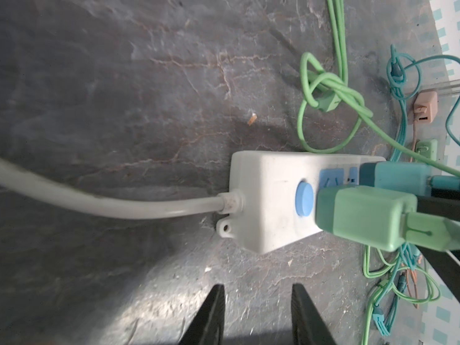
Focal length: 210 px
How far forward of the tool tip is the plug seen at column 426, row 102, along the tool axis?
Around 29.8 cm forward.
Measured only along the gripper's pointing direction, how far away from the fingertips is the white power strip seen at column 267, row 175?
3.4 cm ahead.
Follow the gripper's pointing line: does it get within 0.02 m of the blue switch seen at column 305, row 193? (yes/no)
No
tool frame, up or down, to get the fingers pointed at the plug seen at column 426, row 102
Move the gripper up.
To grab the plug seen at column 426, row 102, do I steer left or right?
Confirmed: right.
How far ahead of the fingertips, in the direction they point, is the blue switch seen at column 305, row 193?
The blue switch seen at column 305, row 193 is 4.4 cm ahead.
